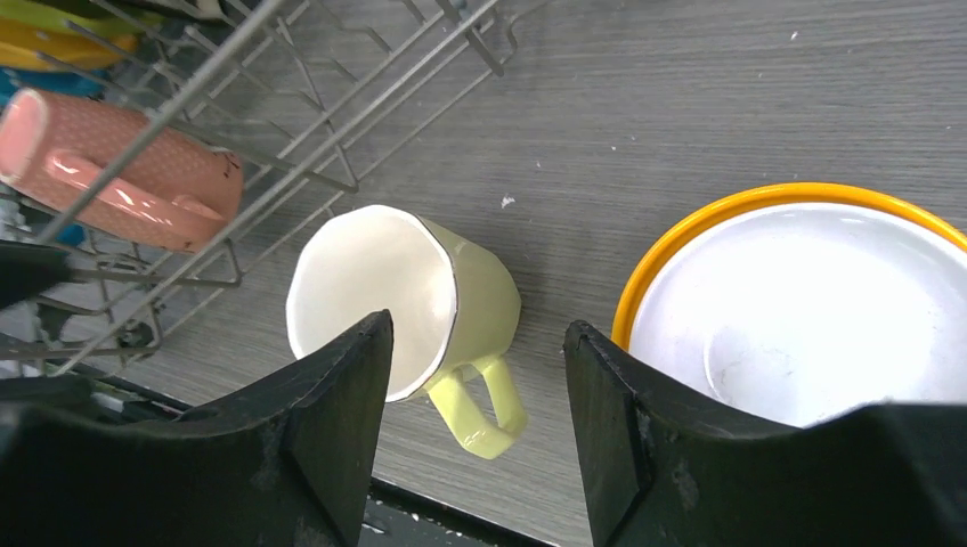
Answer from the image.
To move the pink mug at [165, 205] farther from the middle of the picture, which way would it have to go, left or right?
Left.
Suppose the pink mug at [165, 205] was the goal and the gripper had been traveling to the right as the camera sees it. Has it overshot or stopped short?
Overshot.
